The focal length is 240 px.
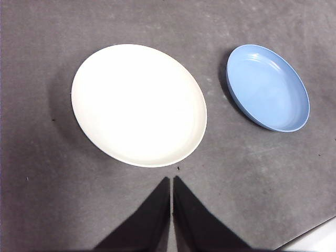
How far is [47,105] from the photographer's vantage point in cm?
32.1

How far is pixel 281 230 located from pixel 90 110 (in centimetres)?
34.8

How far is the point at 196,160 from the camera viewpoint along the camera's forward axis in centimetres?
37.7

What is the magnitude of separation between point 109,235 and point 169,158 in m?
0.26

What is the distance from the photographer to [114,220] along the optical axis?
11.56 inches

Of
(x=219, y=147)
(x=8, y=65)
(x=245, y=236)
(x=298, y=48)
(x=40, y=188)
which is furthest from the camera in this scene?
(x=298, y=48)

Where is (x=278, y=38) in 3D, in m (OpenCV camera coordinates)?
(0.277, -0.230, 0.623)

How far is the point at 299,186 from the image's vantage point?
1.433 ft

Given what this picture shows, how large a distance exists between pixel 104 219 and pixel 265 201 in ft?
0.84

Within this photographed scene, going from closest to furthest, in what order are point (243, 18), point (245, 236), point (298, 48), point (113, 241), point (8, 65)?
point (113, 241) → point (8, 65) → point (245, 236) → point (243, 18) → point (298, 48)

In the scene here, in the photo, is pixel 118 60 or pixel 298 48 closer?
pixel 118 60

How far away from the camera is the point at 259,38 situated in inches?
23.16

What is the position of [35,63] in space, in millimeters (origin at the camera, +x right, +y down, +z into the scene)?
(-192, -88, 337)

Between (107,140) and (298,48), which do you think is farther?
(298,48)

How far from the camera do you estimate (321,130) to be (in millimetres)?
535

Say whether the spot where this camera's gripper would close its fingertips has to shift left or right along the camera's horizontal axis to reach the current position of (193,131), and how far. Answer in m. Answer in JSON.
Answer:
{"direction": "right", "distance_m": 0.032}

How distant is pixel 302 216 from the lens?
0.41 meters

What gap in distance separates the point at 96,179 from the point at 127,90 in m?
0.15

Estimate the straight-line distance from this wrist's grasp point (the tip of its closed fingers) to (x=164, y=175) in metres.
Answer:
0.23

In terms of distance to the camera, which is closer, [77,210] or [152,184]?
[77,210]

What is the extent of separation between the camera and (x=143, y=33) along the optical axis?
0.44 metres

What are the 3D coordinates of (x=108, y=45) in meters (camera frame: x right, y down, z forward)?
(-0.107, -0.137, 0.402)

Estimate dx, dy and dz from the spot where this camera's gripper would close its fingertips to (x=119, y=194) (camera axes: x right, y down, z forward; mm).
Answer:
(-69, 58, 188)

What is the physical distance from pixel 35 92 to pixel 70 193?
14.4 centimetres

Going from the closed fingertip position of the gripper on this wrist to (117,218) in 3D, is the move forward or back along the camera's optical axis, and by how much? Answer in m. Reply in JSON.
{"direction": "forward", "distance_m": 0.174}

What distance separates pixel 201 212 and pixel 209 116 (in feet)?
1.14

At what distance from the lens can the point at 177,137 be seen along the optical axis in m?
0.37
